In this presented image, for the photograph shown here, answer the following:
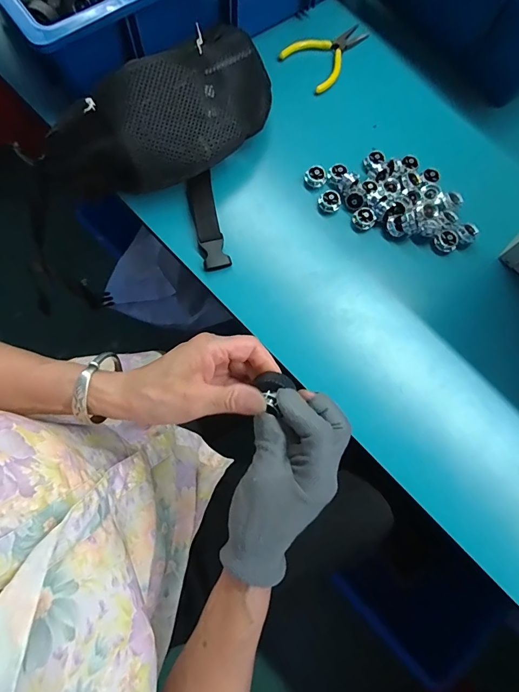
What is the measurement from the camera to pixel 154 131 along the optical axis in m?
0.37

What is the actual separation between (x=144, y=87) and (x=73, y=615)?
0.43 m

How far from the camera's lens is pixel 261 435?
0.928ft

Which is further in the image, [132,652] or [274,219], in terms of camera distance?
[274,219]

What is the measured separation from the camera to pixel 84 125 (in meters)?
0.37

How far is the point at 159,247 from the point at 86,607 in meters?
0.63

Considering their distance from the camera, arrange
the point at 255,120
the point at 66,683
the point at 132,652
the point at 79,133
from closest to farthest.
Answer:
the point at 66,683
the point at 132,652
the point at 79,133
the point at 255,120

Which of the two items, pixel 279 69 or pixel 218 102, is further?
pixel 279 69

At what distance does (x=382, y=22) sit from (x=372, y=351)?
51.4cm

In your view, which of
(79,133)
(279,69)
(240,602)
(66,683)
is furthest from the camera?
(279,69)

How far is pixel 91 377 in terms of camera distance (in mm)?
278

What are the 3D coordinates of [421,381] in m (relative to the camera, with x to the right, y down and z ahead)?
(0.173, 0.038, 0.396)

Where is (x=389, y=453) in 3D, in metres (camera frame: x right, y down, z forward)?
(0.129, 0.107, 0.368)

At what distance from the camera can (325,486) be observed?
265 mm

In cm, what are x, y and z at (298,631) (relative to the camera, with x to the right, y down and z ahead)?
(10.3, 75.3, 98.0)

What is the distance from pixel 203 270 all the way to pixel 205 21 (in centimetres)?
28.6

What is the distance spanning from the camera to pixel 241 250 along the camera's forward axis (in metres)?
0.42

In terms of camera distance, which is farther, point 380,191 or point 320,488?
point 380,191

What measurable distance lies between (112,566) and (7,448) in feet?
0.34

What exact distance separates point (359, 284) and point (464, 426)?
0.19 m

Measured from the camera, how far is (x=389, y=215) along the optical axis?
0.42 m

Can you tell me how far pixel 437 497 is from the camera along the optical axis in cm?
36.1

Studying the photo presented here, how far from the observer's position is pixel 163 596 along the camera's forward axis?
1.257 feet
